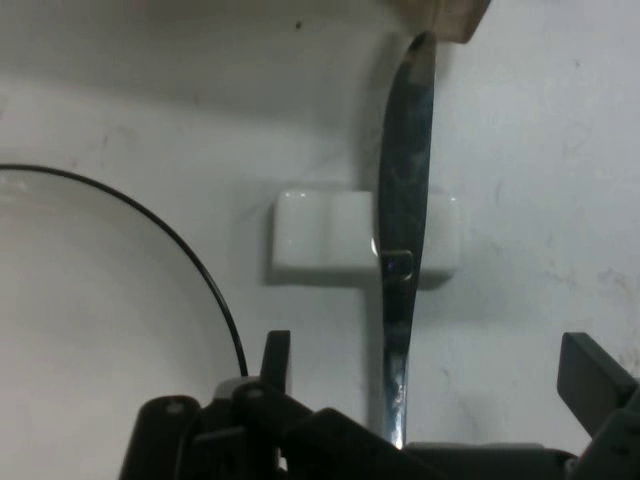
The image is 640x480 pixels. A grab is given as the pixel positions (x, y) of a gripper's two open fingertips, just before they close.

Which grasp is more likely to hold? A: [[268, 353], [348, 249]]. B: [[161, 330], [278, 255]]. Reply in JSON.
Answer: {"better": "B", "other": "finger_hits_object"}

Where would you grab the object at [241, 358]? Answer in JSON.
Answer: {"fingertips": [[193, 313], [253, 281]]}

